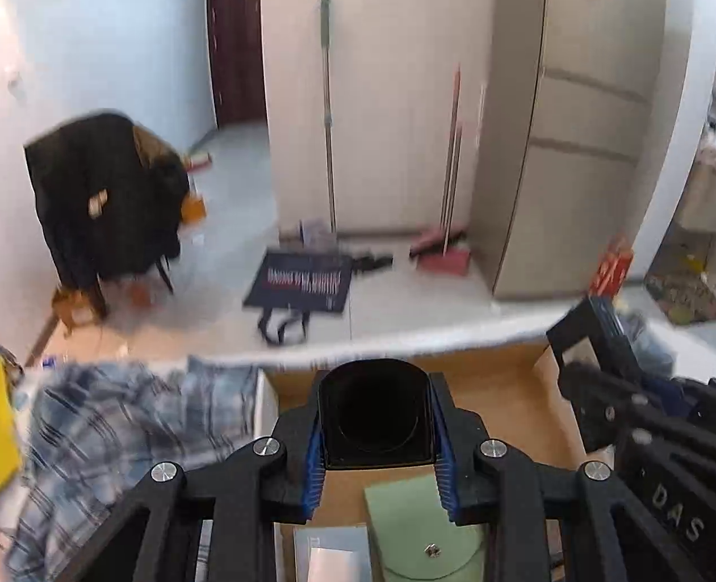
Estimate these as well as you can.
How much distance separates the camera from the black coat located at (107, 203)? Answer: Its depth is about 97.3 cm.
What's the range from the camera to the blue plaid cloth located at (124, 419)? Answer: About 23.7 cm.
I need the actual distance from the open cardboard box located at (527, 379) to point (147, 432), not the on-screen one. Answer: Roughly 33.1 cm in a straight line.
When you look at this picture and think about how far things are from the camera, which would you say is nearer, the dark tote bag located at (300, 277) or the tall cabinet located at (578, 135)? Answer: I'd say the tall cabinet.
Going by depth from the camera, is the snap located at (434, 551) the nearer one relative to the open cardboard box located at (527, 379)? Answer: yep
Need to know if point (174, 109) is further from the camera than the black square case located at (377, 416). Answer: yep
